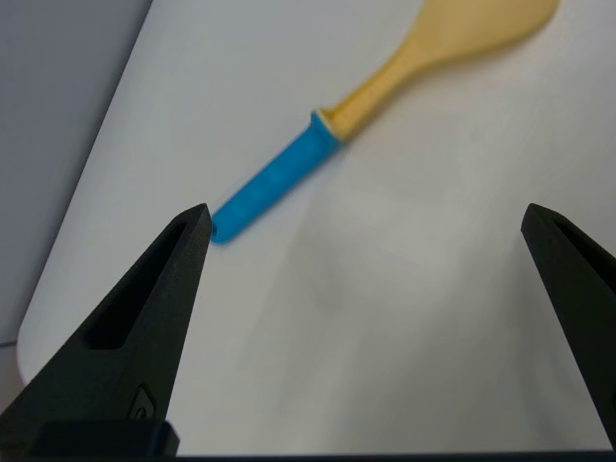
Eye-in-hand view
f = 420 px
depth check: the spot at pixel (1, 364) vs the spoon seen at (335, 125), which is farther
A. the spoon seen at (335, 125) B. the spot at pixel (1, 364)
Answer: B
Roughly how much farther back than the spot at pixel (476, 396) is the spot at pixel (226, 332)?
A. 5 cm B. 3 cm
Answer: A
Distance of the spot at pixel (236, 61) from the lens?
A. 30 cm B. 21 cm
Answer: B
